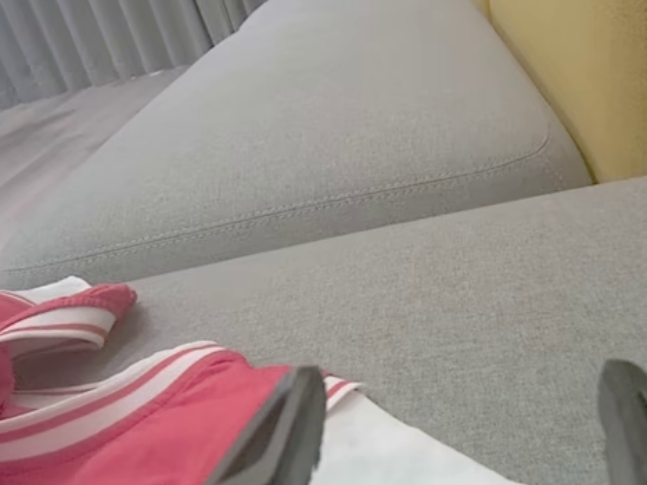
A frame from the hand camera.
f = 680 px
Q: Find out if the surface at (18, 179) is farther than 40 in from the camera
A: yes
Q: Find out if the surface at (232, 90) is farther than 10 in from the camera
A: yes
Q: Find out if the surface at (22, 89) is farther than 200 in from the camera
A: no
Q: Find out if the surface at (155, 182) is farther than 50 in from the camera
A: no
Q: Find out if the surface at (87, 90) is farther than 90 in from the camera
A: yes
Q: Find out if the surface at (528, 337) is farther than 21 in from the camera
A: no
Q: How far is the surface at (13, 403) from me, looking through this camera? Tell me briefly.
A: It's 11.7 in away.
